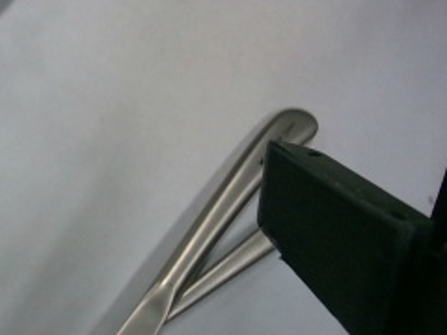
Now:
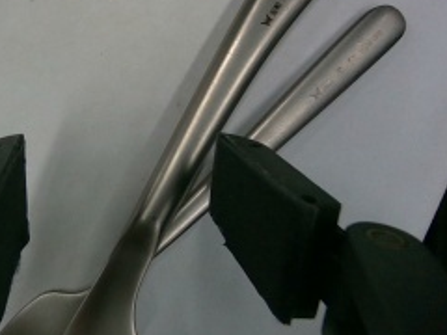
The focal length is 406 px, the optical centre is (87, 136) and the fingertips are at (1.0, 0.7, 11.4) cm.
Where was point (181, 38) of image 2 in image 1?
[200, 164]
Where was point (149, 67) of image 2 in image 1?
[176, 179]
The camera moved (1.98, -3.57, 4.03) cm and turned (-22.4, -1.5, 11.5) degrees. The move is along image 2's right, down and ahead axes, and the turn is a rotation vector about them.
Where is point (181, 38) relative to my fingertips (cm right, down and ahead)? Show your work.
Same point in image 1: (200, 164)
Lens distortion: small
Corrected for the turn = (200, 164) rotated by (22.4, 1.5, -11.5) degrees = (206, -26)
Parallax in y = -26 − 38 = -64 px
Pixels from centre = -26 − 136 = -162 px
Depth = (focal length × move down − pixels from centre × move ahead) / parallax = (406 × (-3.57) − (-162) × 4.03) / (-64) = (-1449.42 − (-652.86)) / (-64) = -796.56 / (-64) = 12.4 cm
Right of the camera = (x − centre x) × depth / focal length = (181 − 87) × 12.4 / 406 = 2.9 cm
Down from the camera = (y − centre y) × depth / focal length = (38 − 136) × 12.4 / 406 = -3.0 cm
Offset = (right, down, depth) − fingertips = (2.9, -3.0, 12.4) − (1.0, 0.7, 11.4) = (1.9, -3.7, 1.0) cm
Between the fingers? no
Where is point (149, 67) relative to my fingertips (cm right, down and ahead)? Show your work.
Same point in image 1: (176, 179)
Lens distortion: small
Corrected for the turn = (176, 179) rotated by (22.4, 1.5, -11.5) degrees = (182, -4)
Parallax in y = -4 − 67 = -71 px
Pixels from centre = -4 − 136 = -140 px
Depth = (focal length × move down − pixels from centre × move ahead) / parallax = (406 × (-3.57) − (-140) × 4.03) / (-71) = (-1449.42 − (-564.2)) / (-71) = -885.22 / (-71) = 12.5 cm
Right of the camera = (x − centre x) × depth / focal length = (149 − 87) × 12.5 / 406 = 1.9 cm
Down from the camera = (y − centre y) × depth / focal length = (67 − 136) × 12.5 / 406 = -2.1 cm
Offset = (right, down, depth) − fingertips = (1.9, -2.1, 12.5) − (1.0, 0.7, 11.4) = (0.9, -2.8, 1.1) cm
Between the fingers? no
